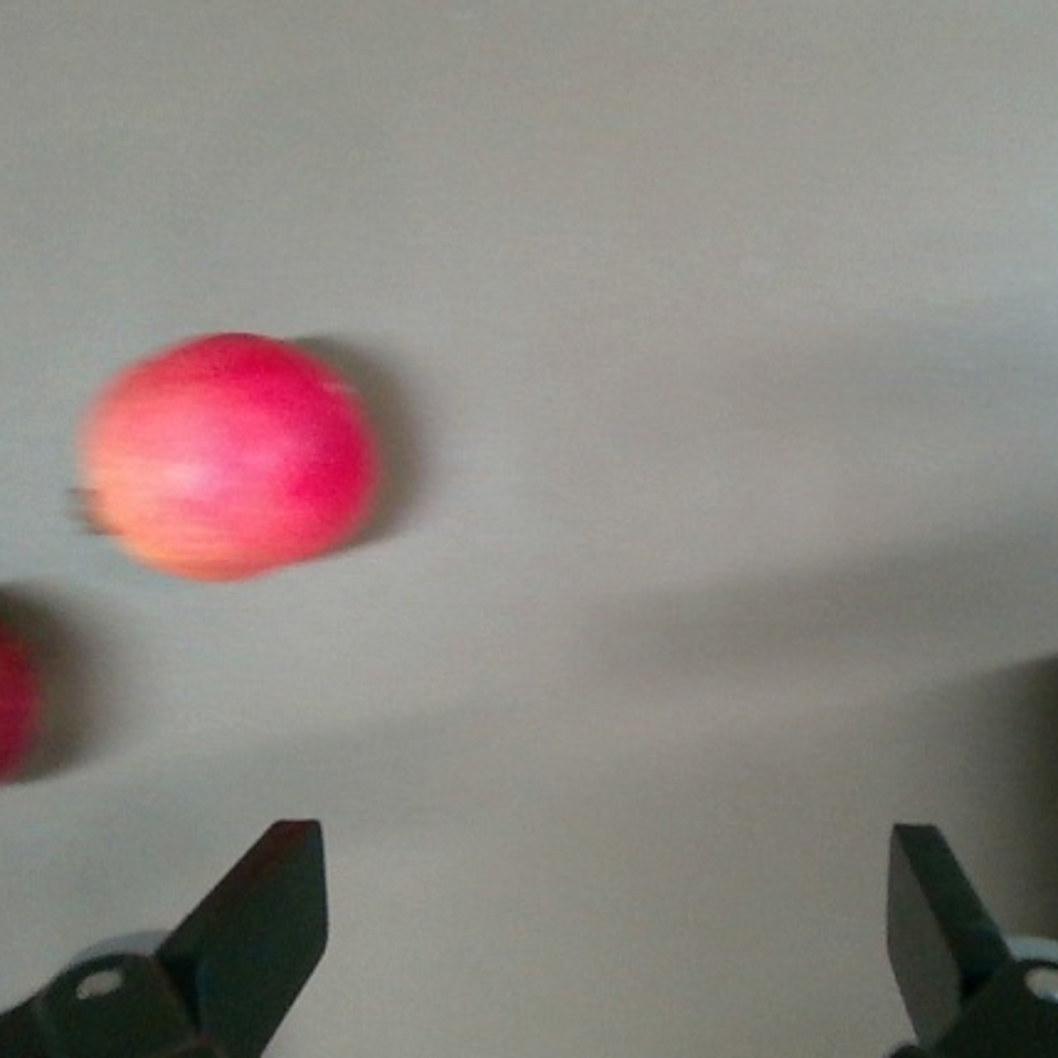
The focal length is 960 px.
(1) Does the width of the apple @ [228, 455] exceed 3.4 cm?
Solution: Yes.
